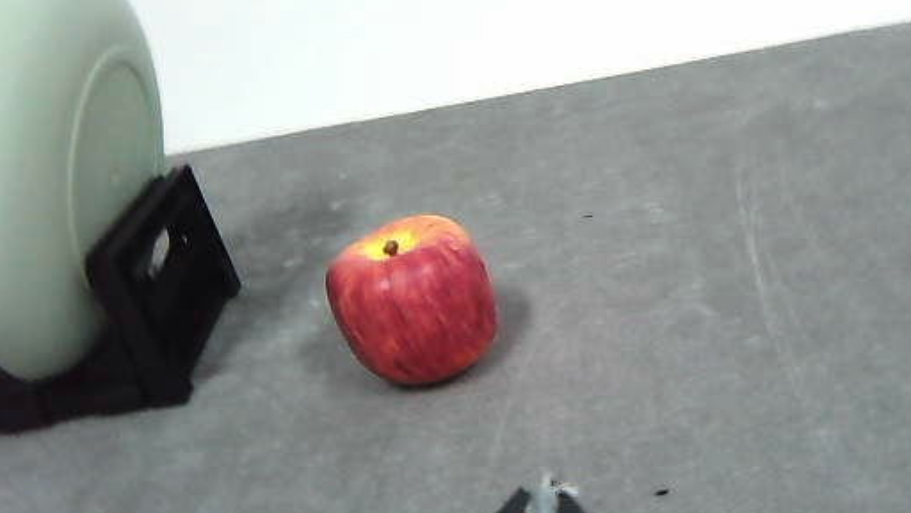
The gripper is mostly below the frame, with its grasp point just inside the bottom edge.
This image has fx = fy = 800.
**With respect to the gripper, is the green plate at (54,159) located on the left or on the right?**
left

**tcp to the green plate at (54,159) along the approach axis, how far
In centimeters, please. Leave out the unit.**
21.4

